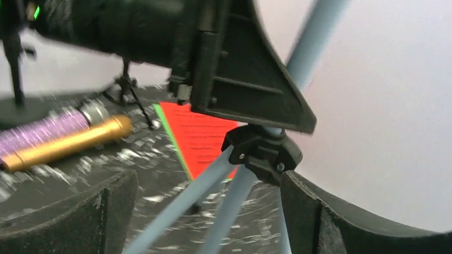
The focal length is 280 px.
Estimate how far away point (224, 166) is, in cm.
22.2
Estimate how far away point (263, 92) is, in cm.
18.4
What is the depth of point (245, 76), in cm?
17.9
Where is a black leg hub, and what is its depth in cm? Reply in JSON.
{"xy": [267, 152], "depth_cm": 21.0}
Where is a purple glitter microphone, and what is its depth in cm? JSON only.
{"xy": [25, 136], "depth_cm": 47.8}
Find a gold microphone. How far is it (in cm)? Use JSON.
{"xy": [115, 129], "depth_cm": 57.4}
